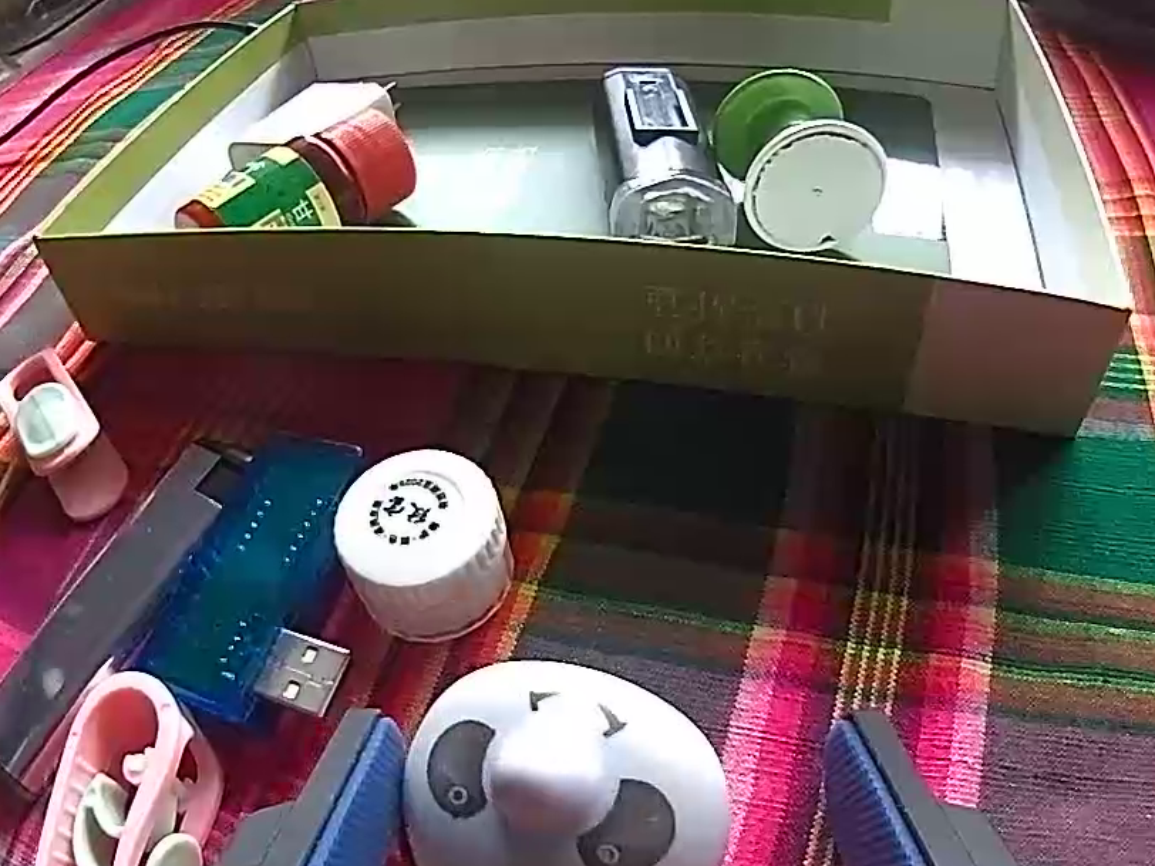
(1) Trimming the image from the top edge downward, which of the white cap seen at <417, 525> or the white panda-faced dome stays visible longer?
Solution: the white panda-faced dome
(2) Suppose a lens blur is added that grows stronger with distance from the camera. Which of the white cap seen at <417, 525> or the white panda-faced dome would be less blurred?
Solution: the white panda-faced dome
(3) A laser rangefinder at the camera fires one pulse that strikes both the white cap seen at <417, 525> and the white panda-faced dome. Does the reflection off the white cap seen at <417, 525> come back later?
Solution: yes
(4) In a coordinate system for this image where y increases upward, would the white panda-faced dome get a lower y value than the white cap seen at <417, 525>?
Solution: yes
